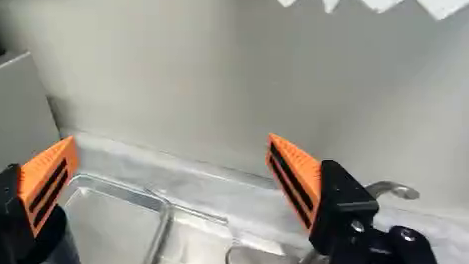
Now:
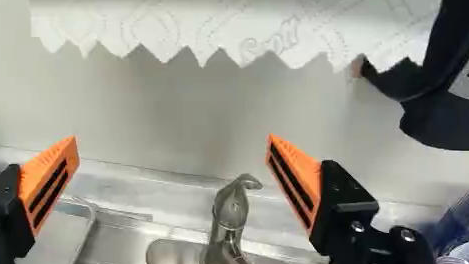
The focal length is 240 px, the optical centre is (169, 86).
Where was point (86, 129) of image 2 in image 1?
[170, 120]
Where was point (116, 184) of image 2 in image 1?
[193, 181]
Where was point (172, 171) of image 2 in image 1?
[256, 174]
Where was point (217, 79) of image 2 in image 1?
[337, 74]
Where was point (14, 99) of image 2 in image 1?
[103, 85]
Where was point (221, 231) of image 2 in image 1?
hidden
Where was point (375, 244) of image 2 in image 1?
on the gripper
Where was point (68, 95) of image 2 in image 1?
[160, 83]
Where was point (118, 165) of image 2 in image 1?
[196, 161]
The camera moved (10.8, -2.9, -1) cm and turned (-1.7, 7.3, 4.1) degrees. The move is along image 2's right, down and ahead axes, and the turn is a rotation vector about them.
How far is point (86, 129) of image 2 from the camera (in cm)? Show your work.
Same point in image 1: (170, 120)
Lens distortion: small
Corrected for the turn = (170, 120) rotated by (1.7, -7.3, -4.1) degrees = (142, 114)
Disparity in x = 142 - 86 = 56 px
Pixels from centre = 142 - 169 = -27 px
Depth = (focal length · move right - pixels from centre · move ahead) / disparity = (240 · 10.8 - (-27) · (-1)) / 56 = (2592 - 27) / 56 = 2565 / 56 = 45.8 cm
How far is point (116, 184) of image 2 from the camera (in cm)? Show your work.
Same point in image 1: (193, 181)
Lens distortion: small
Corrected for the turn = (193, 181) rotated by (1.7, -7.3, -4.1) degrees = (169, 171)
Disparity in x = 169 - 116 = 53 px
Pixels from centre = 169 - 169 = 0 px
Depth = (focal length · move right - pixels from centre · move ahead) / disparity = (240 · 10.8 - 0 · (-1)) / 53 = (2592 - 0) / 53 = 2592 / 53 = 48.9 cm
